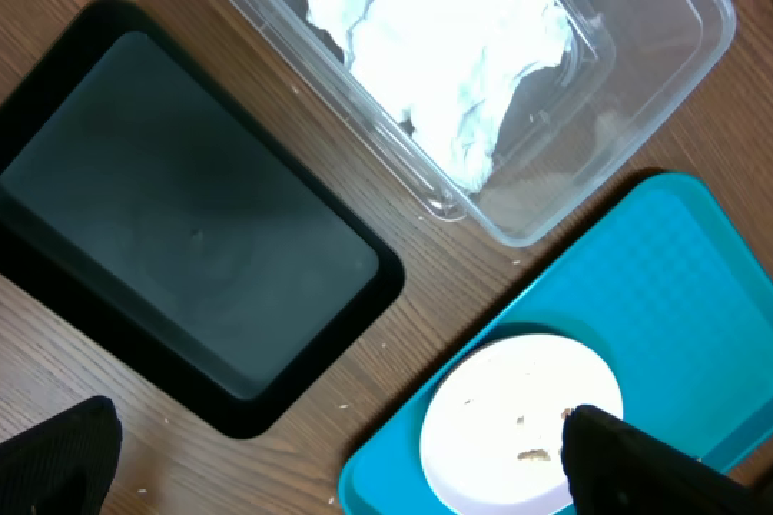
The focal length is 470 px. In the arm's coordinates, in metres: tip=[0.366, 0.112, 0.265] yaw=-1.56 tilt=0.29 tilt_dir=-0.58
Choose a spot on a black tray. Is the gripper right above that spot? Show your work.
Black tray: pixel (120, 192)
Where the gripper would land: (285, 229)
Offset right in the picture ≈ -0.117 m
Offset up in the picture ≈ 0.028 m
Picture right, in the arm's axes = (cos(yaw), sin(yaw)) = (cos(-1.56), sin(-1.56)) = (0.011, -1.000)
Picture up, in the arm's axes = (-sin(yaw), cos(yaw)) = (1.000, 0.011)
Move = offset right × picture right + offset up × picture up = -0.117 × (0.011, -1.000) + 0.028 × (1.000, 0.011) = (0.027, 0.117) m
Target = tip + move = (0.366, 0.112) + (0.027, 0.117) = (0.393, 0.229) m
Length of the move = √(0.027² + 0.117²) = 0.120 m
Lined up (within 0.02 m)? 0.120 ≥ 0.02, so no
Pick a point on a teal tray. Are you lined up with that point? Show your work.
Teal tray: pixel (659, 292)
Where the gripper would land: (285, 229)
Offset right in the picture ≈ 0.333 m
Offset up in the picture ≈ -0.060 m
Picture right, in the arm's axes = (cos(yaw), sin(yaw)) = (cos(-1.56), sin(-1.56)) = (0.011, -1.000)
Picture up, in the arm's axes = (-sin(yaw), cos(yaw)) = (1.000, 0.011)
Move = offset right × picture right + offset up × picture up = 0.333 × (0.011, -1.000) + (-0.060) × (1.000, 0.011) = (-0.056, -0.334) m
Target = tip + move = (0.366, 0.112) + (-0.056, -0.334) = (0.310, -0.222) m
Length of the move = √((-0.056)² + (-0.334)²) = 0.339 m
Lined up (within 0.02 m)? 0.339 ≥ 0.02, so no
